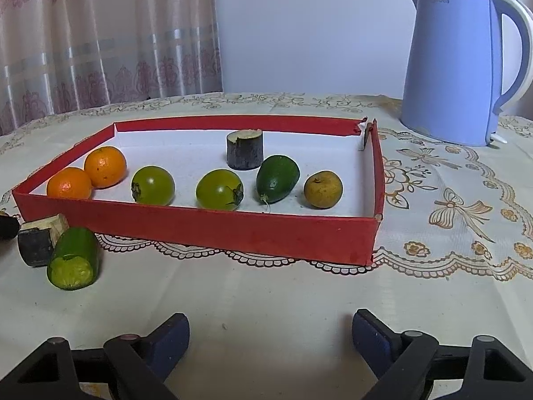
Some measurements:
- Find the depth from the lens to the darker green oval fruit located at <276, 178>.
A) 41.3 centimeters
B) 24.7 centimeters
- B
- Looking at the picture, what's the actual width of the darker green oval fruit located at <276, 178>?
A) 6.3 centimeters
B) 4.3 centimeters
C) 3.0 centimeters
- C
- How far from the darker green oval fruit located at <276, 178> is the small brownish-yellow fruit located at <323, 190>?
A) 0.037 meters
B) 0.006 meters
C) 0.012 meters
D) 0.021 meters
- A
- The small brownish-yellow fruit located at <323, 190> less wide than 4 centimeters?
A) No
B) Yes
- B
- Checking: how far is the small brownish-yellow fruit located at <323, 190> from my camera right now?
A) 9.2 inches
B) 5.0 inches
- A
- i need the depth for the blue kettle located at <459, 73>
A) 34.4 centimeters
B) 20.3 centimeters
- A
